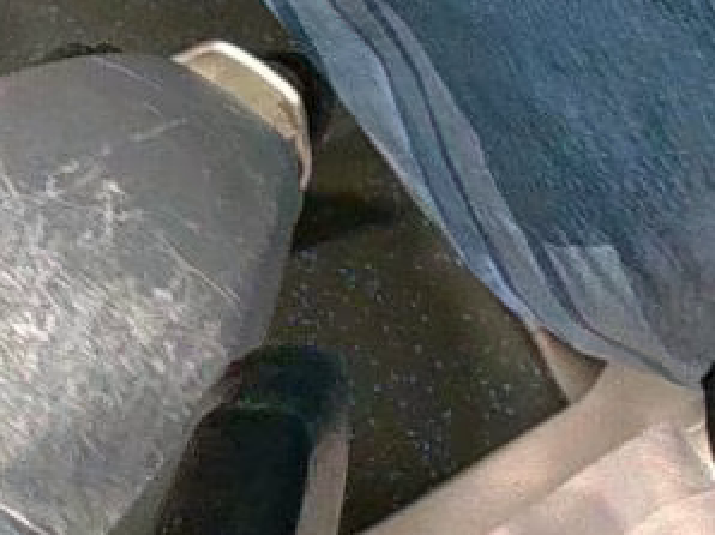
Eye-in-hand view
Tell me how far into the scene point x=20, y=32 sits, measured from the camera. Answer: 57.6 centimetres
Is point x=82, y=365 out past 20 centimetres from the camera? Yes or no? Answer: no
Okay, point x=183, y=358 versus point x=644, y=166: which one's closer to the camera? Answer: point x=183, y=358
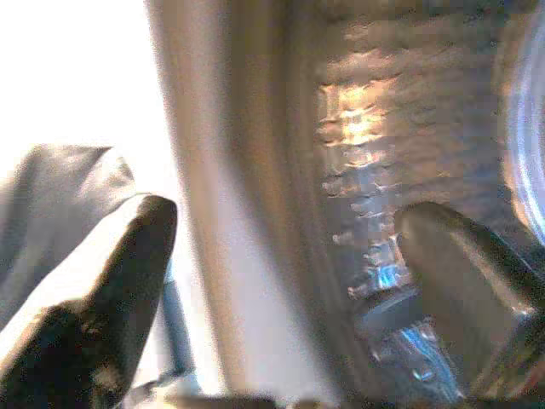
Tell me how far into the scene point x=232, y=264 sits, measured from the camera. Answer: 25.2 centimetres
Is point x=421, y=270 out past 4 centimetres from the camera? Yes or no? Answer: yes
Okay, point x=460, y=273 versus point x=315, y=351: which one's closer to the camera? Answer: point x=460, y=273
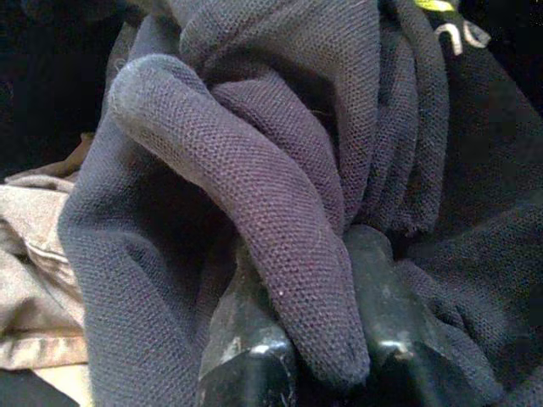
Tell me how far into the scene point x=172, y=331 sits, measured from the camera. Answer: 7.3 centimetres
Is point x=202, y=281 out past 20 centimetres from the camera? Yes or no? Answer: no
